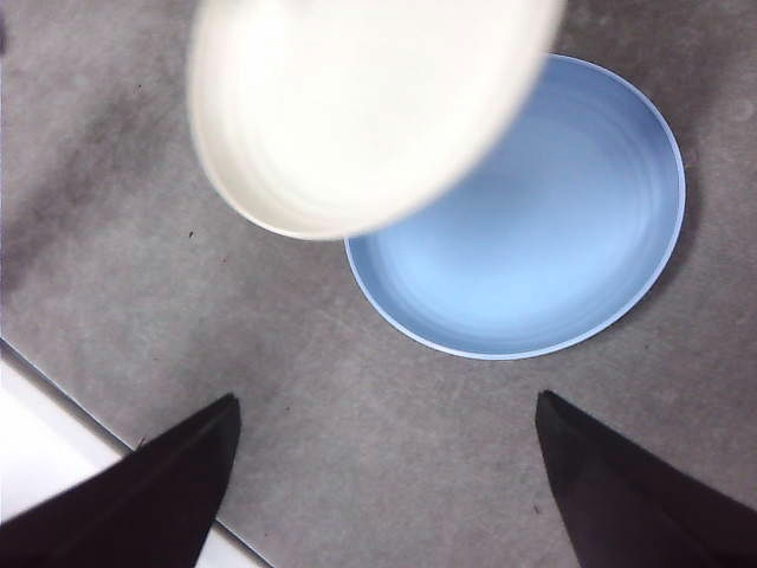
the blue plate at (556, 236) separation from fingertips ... 23.2 cm.
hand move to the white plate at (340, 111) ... Left 2.5 cm / up 5.5 cm / forward 18.3 cm.
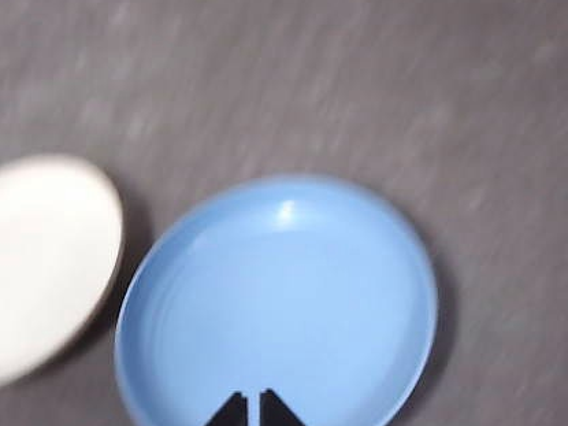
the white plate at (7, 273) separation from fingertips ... 41.0 cm.
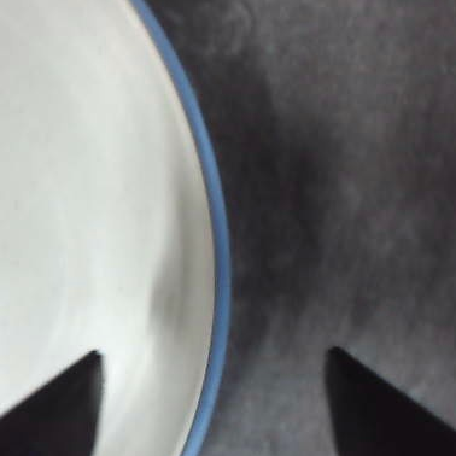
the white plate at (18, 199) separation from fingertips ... 7.3 cm.
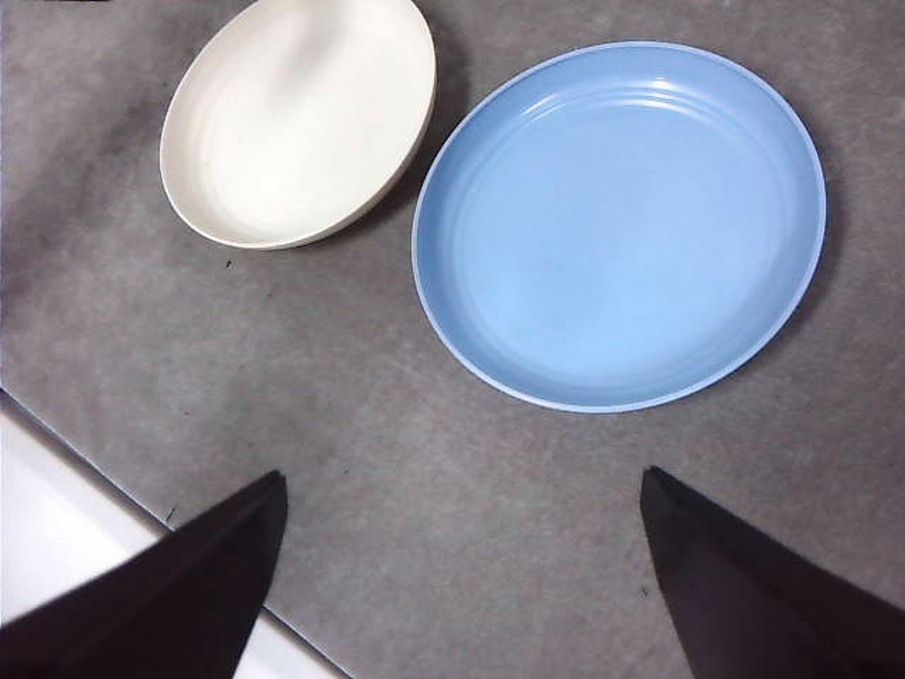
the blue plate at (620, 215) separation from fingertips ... 24.7 cm.
